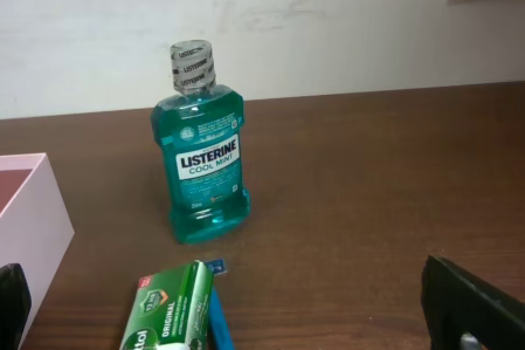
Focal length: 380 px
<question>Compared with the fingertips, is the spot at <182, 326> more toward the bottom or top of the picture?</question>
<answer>bottom</answer>
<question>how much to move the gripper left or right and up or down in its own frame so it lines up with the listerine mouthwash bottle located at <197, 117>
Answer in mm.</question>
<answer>12 millimetres to the left, 30 millimetres down</answer>
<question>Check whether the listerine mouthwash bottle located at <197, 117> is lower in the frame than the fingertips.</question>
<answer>no</answer>
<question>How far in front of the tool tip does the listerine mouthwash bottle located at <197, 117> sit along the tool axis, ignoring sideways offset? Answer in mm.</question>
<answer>200 millimetres</answer>
